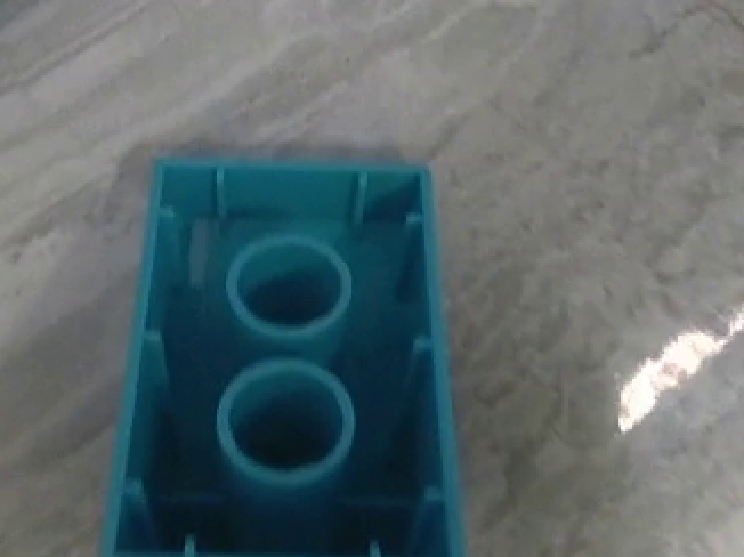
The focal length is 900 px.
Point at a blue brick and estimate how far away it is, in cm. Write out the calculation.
Position in the image: (281, 528)
Endpoints: (122, 414), (450, 414)
Size in pixels = 450 − 122 = 328 px
Physical size ≈ 3.1 cm
Distance from the camera = focal length × physical size ÷ size in pixels = 900 × 3.1 ÷ 328 = 8.5 cm
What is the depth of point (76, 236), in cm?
10.9
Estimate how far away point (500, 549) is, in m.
0.116
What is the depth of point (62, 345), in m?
0.112
